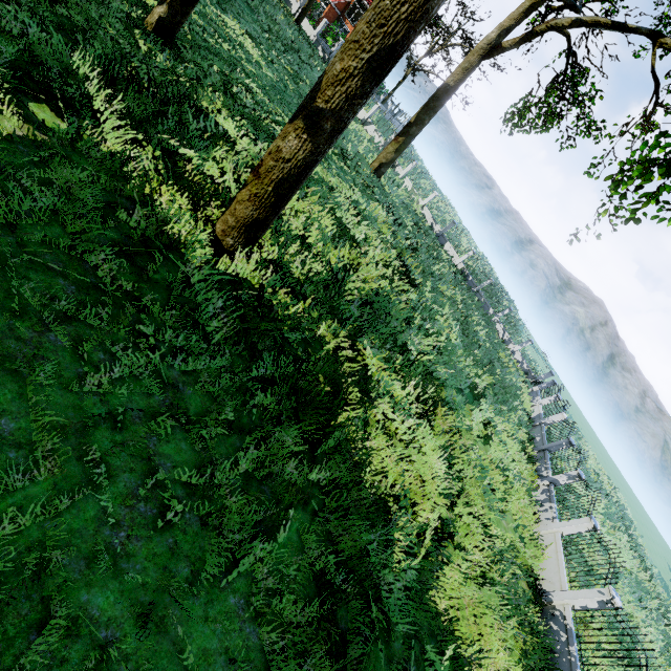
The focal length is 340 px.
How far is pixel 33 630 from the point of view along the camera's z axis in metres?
3.17

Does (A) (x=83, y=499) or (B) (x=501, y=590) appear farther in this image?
(B) (x=501, y=590)

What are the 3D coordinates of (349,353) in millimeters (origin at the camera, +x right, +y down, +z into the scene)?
(387, 501, 9164)

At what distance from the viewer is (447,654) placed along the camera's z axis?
6.77 metres

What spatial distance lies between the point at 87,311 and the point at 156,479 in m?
2.59

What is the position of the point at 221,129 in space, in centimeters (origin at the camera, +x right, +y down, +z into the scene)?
(-350, -633, 1031)

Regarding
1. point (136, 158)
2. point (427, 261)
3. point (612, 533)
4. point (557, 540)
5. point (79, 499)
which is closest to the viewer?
point (79, 499)

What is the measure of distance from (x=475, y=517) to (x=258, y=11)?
1214 inches

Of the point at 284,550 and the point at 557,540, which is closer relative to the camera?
the point at 284,550

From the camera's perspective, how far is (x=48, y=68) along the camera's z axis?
6652 millimetres

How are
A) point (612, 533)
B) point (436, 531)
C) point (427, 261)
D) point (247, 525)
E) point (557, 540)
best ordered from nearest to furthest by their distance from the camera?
point (247, 525)
point (436, 531)
point (557, 540)
point (427, 261)
point (612, 533)

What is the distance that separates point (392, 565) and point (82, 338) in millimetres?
7046

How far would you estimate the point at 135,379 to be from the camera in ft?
16.4

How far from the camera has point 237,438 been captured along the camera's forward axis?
227 inches

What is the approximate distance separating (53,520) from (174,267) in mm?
4461

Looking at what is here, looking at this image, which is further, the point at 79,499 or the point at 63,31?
the point at 63,31

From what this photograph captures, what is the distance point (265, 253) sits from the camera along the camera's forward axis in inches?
340

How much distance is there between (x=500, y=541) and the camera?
34.5ft

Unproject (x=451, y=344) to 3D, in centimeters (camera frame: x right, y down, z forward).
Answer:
(567, 44, 1642)

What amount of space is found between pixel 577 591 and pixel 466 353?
1059cm

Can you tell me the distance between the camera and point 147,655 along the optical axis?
12.0 feet

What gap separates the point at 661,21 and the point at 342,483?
46592 mm

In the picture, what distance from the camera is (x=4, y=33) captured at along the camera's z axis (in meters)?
6.22
